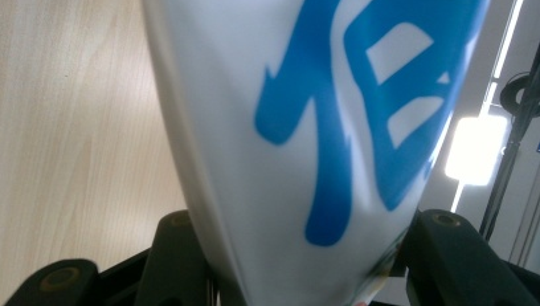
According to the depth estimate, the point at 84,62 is 6.8 inches from the camera.
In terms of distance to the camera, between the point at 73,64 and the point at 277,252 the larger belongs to the point at 73,64.
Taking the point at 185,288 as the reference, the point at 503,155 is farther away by 91.2 inches.
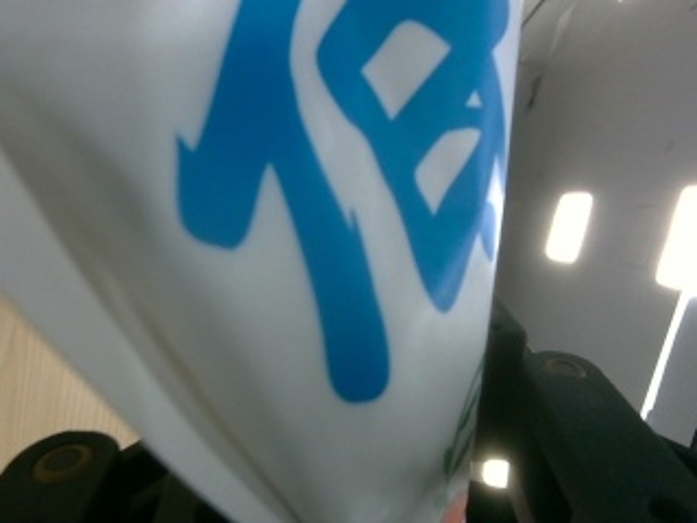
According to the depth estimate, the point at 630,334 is 97.5 inches from the camera.
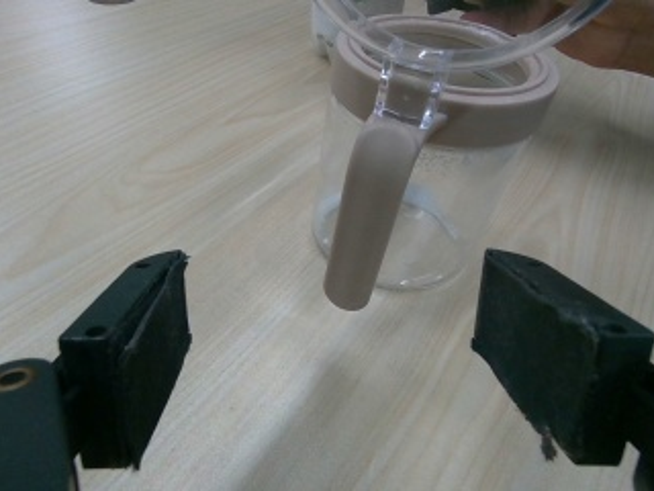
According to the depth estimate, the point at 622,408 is 2.8 inches from the camera.
